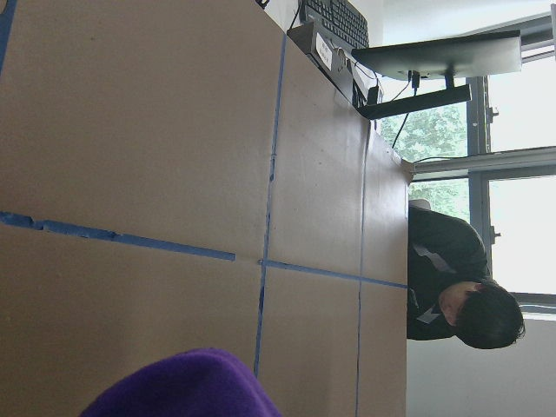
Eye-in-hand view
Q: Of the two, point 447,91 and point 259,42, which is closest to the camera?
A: point 259,42
